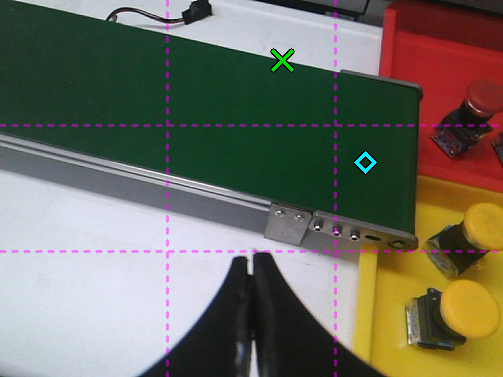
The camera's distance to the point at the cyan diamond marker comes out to 0.317 metres.
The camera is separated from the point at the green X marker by 0.367 metres.
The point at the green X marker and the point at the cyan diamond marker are 0.128 metres apart.
